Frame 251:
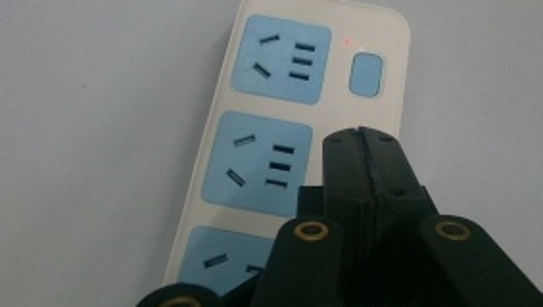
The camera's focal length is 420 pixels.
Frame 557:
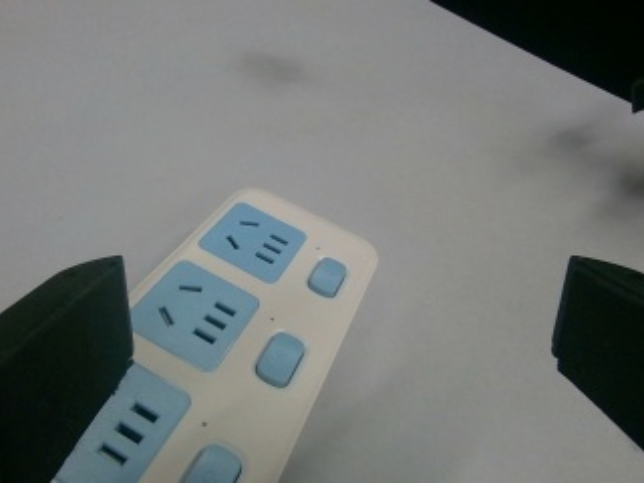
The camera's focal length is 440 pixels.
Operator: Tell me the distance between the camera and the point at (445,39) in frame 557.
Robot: 0.509 m
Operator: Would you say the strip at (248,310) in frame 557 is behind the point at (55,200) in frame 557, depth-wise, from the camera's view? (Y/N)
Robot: N
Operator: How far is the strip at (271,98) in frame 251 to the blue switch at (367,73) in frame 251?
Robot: 0.038 m
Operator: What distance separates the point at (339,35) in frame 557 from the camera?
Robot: 0.434 m
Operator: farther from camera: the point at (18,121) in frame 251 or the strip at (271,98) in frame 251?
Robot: The point at (18,121) in frame 251
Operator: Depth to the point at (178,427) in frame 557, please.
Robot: 0.120 m
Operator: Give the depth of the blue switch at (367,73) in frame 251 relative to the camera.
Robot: 0.158 m
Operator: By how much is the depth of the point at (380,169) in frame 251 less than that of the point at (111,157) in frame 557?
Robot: 0.146 m
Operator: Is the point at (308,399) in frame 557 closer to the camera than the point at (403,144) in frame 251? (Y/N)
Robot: Y
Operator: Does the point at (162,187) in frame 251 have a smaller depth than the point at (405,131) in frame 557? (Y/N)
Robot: Y
